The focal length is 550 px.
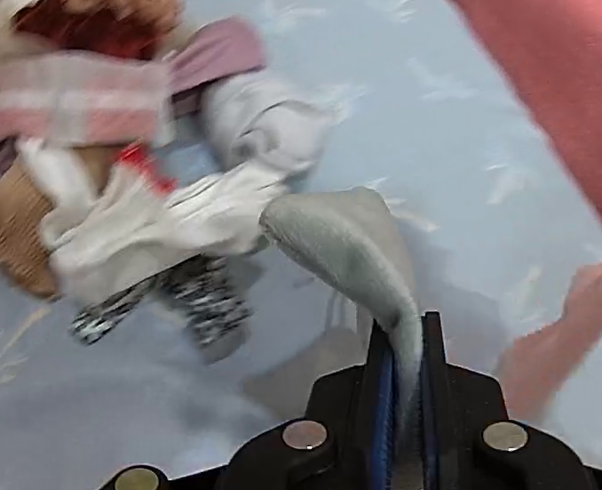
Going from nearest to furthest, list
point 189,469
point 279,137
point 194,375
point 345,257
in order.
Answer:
point 345,257
point 189,469
point 194,375
point 279,137

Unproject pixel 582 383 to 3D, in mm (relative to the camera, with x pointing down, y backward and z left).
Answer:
(74, -246, -140)

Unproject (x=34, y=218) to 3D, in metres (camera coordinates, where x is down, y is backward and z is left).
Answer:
(-0.009, -0.220, 0.118)

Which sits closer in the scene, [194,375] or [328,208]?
[328,208]

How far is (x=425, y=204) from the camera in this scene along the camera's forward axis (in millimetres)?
295

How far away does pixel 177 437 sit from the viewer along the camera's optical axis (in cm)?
21.0

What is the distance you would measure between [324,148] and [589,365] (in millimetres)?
188

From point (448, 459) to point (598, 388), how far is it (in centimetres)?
21.7

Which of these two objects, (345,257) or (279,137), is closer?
(345,257)

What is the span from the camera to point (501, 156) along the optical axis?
326 millimetres

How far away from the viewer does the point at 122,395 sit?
0.709ft

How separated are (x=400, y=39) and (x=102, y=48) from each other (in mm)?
232

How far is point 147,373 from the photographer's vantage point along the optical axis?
223 mm

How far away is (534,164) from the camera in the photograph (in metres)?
0.328

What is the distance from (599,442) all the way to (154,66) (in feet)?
0.919

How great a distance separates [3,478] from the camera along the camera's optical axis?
18.6cm

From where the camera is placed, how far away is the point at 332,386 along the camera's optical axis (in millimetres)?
99

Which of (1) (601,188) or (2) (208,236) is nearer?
(2) (208,236)

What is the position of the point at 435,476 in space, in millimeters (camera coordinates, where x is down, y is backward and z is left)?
(35, -74, -18)

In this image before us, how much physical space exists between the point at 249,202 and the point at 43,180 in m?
0.093

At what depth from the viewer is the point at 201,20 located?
1.148 feet

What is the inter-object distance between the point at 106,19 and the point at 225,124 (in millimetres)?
80

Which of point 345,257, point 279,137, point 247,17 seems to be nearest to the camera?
point 345,257
